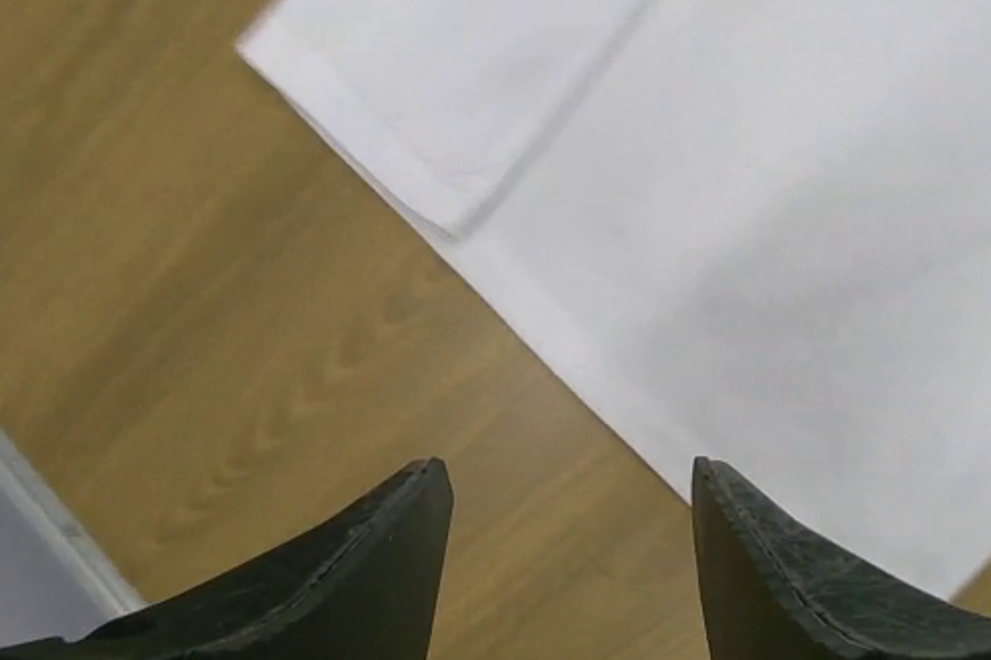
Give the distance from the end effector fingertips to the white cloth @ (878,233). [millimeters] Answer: 181 millimeters
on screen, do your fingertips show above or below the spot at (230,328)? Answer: below
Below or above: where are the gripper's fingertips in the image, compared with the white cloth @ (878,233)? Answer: below
